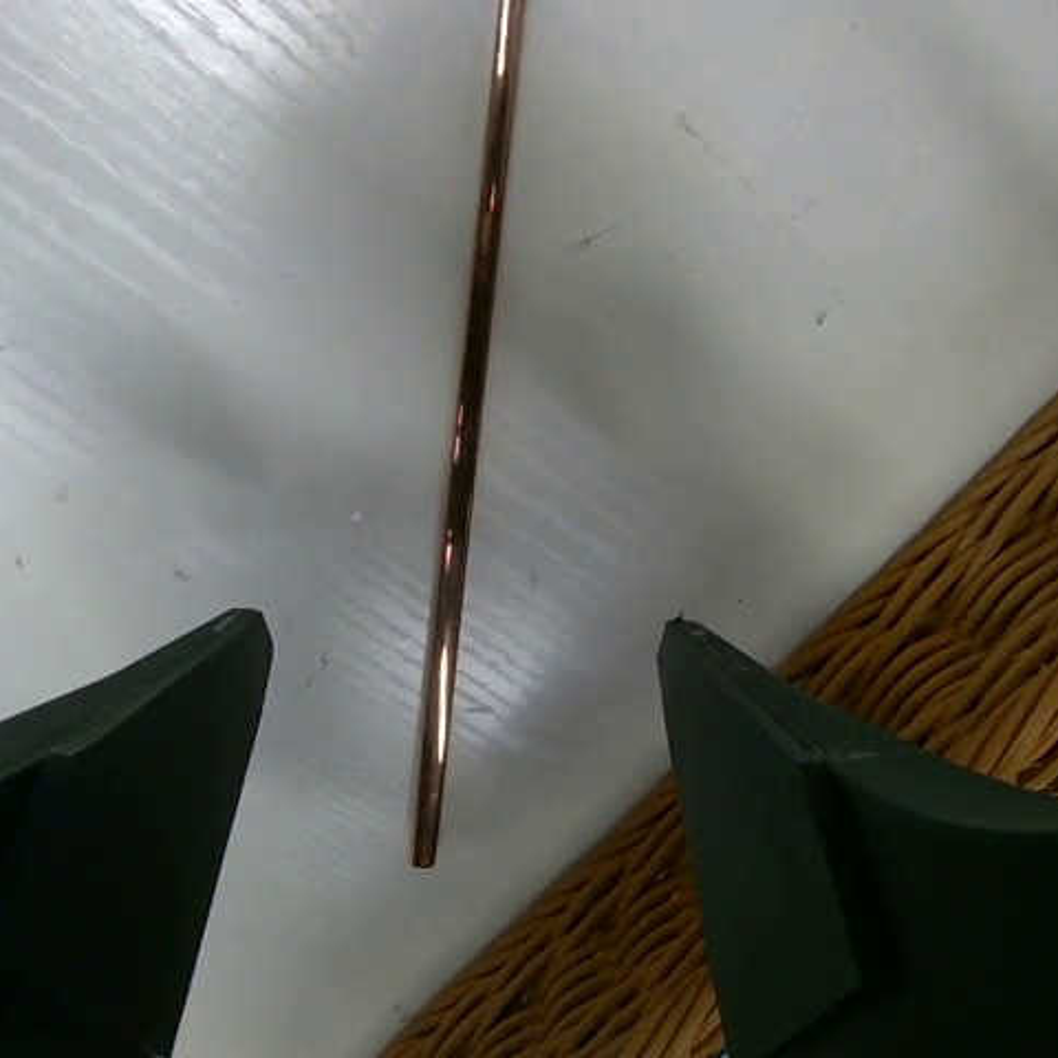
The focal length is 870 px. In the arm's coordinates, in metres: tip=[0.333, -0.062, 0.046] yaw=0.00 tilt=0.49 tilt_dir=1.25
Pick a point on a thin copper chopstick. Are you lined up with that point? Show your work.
Thin copper chopstick: pixel (450, 578)
Going straight down, the gripper lands at: (435, 548)
Offset right in the image ≈ 0.003 m
Offset up in the image ≈ -0.007 m
Image right, in the arm's axes = (cos(yaw), sin(yaw)) = (cos(0.00), sin(0.00)) = (1.000, 0.000)
Image up, in the arm's axes = (-sin(yaw), cos(yaw)) = (0.000, 1.000)
Move = offset right × image right + offset up × image up = 0.003 × (1.000, 0.000) + (-0.007) × (0.000, 1.000) = (0.003, -0.007) m
New position = tip + move = (0.333, -0.062) + (0.003, -0.007) = (0.336, -0.069) m
Distance to move = √(0.003² + (-0.007)²) = 0.008 m
Lined up (within 0.02 m)? 0.008 < 0.02, so yes
